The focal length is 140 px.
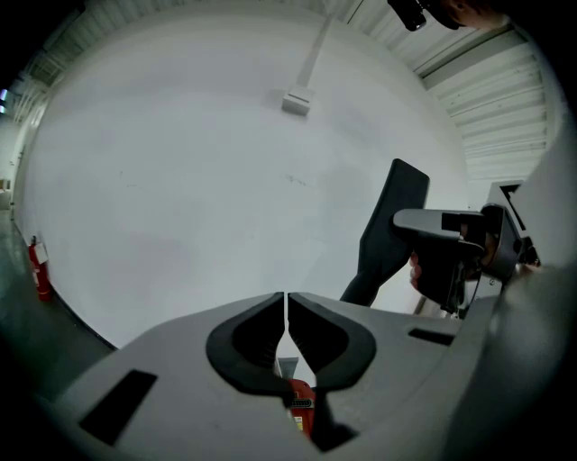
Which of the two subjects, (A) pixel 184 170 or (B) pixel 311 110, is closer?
(A) pixel 184 170

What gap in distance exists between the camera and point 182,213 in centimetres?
32.0

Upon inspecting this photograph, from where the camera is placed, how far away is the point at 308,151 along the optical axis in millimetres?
381

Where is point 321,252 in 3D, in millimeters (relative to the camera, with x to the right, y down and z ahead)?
(104, 74, 421)

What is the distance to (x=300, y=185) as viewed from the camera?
1.266 feet

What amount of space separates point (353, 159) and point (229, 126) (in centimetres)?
41.4

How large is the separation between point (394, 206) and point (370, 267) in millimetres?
85

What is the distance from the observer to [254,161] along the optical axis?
1.150ft

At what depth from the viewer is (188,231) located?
32.9cm

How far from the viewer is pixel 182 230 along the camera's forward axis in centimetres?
32.4

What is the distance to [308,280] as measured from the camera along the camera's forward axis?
421mm

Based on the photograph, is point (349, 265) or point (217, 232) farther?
point (349, 265)

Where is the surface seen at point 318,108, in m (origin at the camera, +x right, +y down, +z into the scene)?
(0.104, -0.418, 0.372)

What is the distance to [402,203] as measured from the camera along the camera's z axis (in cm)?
14.4

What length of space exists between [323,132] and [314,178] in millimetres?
168

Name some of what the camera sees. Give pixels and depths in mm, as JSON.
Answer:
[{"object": "nozzle", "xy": [389, 230], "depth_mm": 143}]

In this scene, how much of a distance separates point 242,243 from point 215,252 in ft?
0.27
